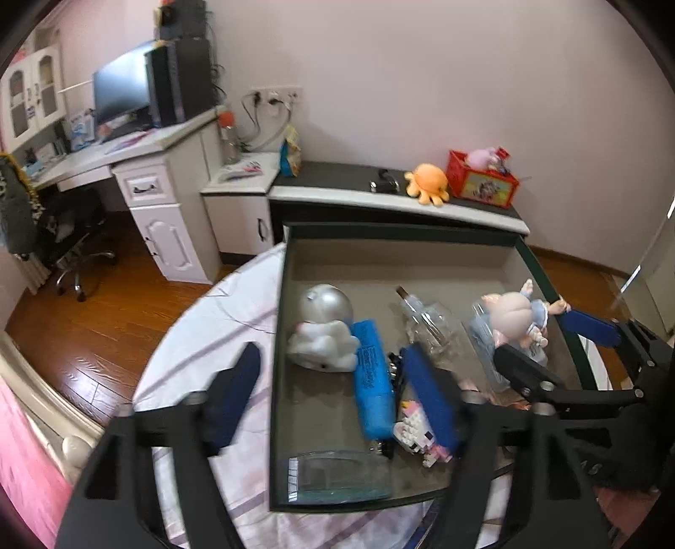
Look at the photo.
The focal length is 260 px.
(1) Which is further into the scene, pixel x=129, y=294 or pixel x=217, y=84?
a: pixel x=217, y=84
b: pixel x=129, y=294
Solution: b
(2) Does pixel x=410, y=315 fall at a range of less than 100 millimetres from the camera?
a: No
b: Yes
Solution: a
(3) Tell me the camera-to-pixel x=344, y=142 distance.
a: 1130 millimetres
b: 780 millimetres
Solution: a
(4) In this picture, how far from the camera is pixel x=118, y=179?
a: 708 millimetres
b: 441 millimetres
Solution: a
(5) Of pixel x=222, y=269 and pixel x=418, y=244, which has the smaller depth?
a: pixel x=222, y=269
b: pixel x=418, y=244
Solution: b
